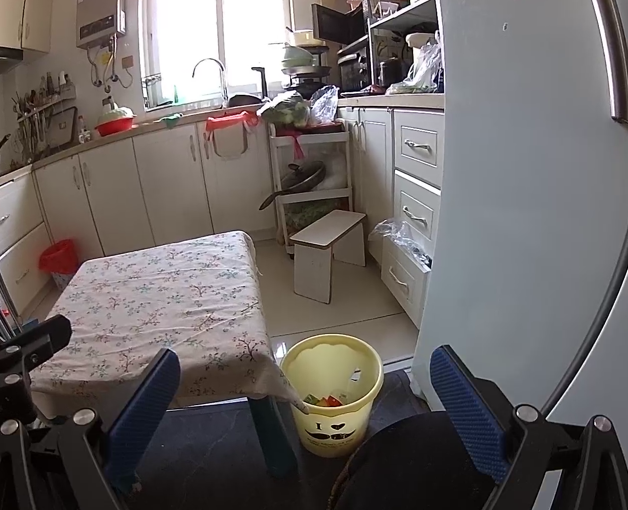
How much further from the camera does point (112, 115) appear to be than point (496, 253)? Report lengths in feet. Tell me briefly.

Point (112, 115) sits 3.1 ft further back.

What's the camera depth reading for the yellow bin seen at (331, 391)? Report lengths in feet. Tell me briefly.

2.3 ft from the camera.

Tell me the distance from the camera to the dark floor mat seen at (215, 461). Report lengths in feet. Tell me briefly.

It's roughly 2.0 ft from the lens.

